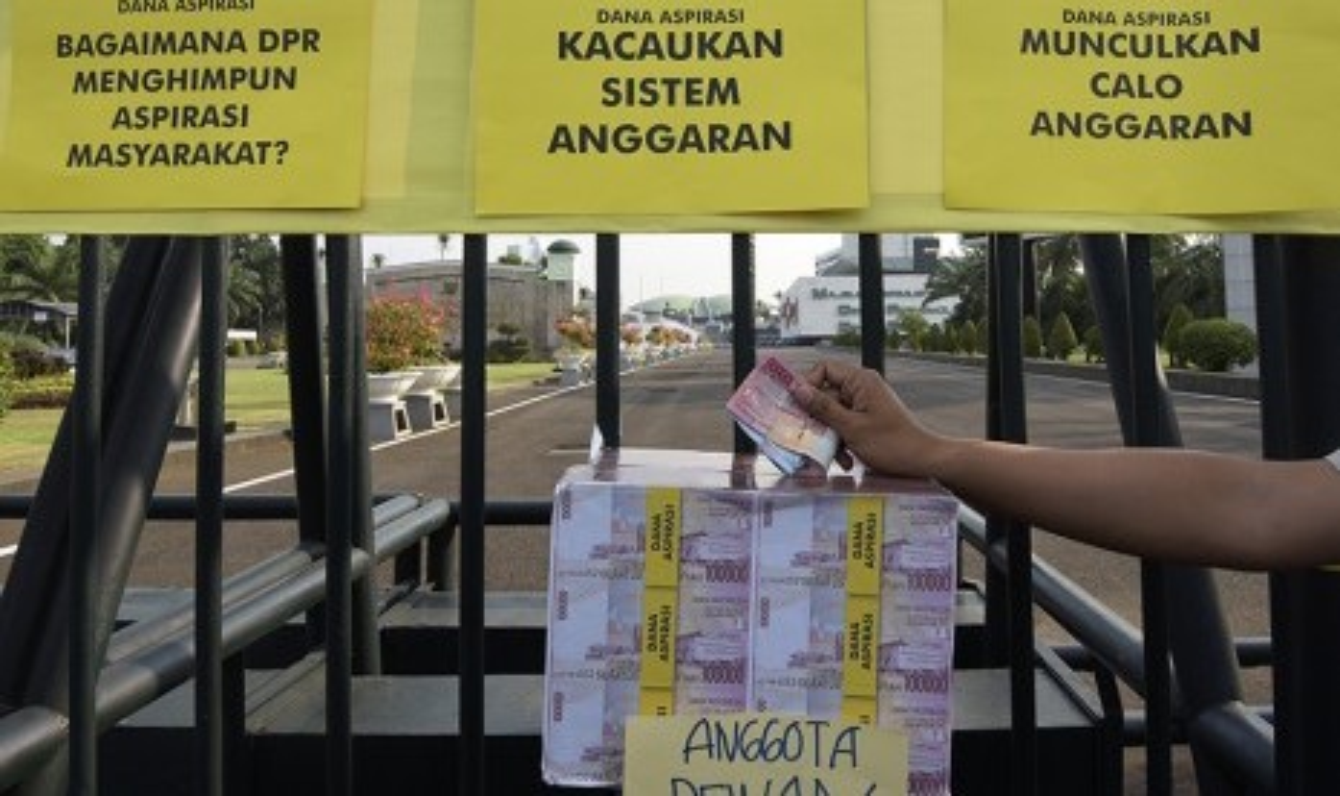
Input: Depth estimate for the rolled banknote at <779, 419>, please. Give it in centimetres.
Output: 141.9 cm
